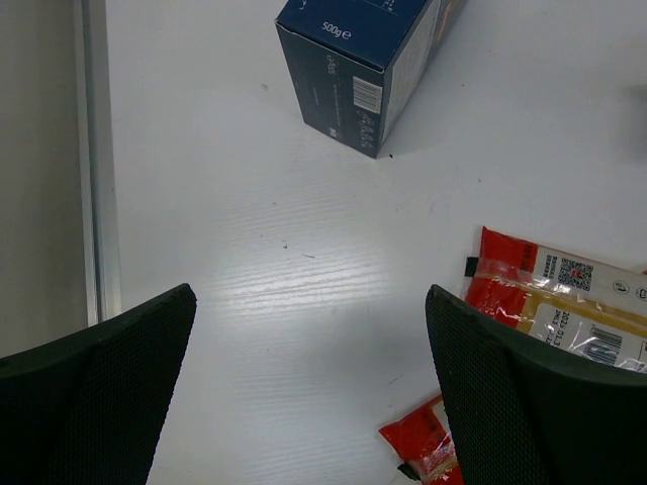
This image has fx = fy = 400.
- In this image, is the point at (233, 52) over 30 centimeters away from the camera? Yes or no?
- yes
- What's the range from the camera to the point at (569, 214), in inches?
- 13.4 inches
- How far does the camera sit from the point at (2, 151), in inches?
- 13.1 inches
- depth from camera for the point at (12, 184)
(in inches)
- 13.2 inches
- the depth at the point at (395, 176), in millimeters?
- 355 millimeters
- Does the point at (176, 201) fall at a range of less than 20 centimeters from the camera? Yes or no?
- no
